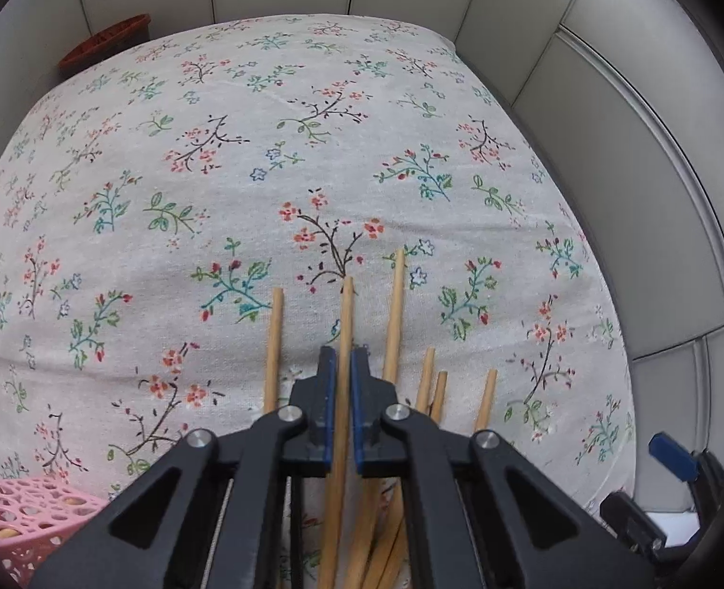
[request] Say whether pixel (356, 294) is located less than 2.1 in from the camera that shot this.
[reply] no
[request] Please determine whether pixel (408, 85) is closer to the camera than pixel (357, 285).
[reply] no
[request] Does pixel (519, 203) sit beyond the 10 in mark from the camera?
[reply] no
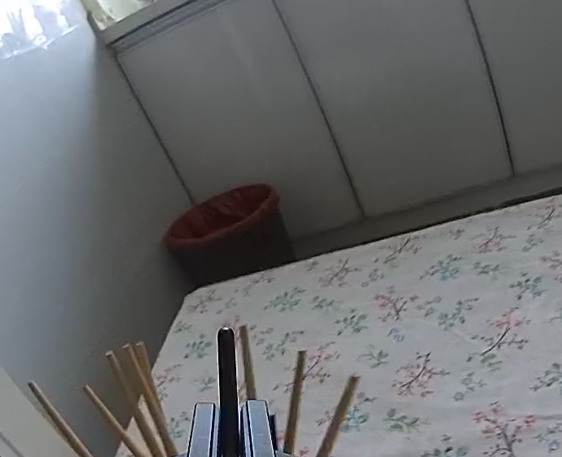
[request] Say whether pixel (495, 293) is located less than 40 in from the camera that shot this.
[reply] yes
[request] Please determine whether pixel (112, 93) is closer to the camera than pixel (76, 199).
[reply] no
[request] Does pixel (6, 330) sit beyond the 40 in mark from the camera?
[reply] no
